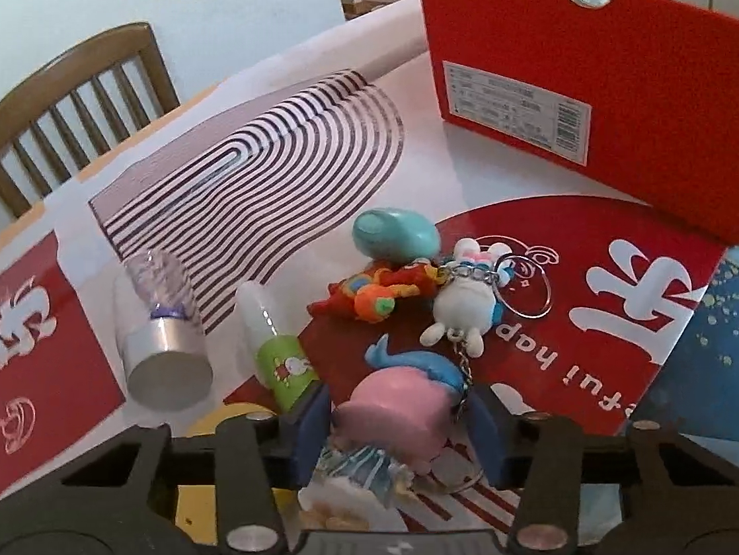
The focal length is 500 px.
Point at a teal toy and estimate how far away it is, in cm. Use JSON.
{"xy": [390, 235], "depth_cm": 21.0}
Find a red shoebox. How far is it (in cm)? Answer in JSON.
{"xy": [640, 55], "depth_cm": 18.7}
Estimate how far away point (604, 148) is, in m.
0.238
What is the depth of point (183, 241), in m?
0.277
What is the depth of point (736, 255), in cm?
20.3
